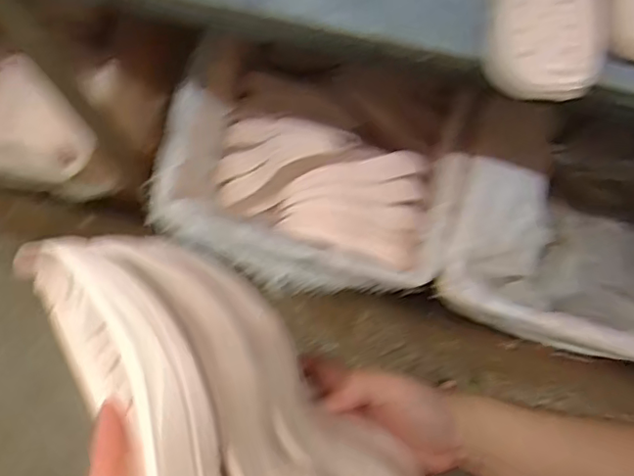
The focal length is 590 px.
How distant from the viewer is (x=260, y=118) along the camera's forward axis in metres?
1.13

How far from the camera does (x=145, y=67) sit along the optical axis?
3.537 ft

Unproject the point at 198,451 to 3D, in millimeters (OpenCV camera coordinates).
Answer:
(-54, 97, 272)

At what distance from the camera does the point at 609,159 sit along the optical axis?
1.34m

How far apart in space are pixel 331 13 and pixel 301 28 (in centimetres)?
3.1

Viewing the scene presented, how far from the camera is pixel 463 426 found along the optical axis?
15.28 inches

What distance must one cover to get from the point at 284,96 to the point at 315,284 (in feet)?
1.25

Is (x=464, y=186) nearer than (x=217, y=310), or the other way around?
(x=217, y=310)

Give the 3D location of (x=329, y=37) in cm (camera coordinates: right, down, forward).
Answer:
(1.1, -18.6, 55.0)

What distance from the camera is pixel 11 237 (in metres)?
1.45

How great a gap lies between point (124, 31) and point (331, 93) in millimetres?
374

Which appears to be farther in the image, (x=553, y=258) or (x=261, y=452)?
(x=553, y=258)

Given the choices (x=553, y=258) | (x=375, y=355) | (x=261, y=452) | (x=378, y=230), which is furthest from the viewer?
(x=375, y=355)

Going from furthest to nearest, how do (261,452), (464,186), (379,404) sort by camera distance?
(464,186) > (379,404) > (261,452)

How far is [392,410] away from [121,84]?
2.929 ft

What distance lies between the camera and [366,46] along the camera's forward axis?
1.789 feet

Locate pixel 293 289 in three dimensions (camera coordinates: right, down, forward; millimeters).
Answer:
(-39, 85, 983)

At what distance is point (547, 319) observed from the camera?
88.6cm

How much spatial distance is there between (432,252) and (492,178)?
14.6 cm

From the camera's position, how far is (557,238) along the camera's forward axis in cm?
117.2

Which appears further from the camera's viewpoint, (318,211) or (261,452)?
(318,211)

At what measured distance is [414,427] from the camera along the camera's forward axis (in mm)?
370

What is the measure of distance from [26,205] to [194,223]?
0.68 metres
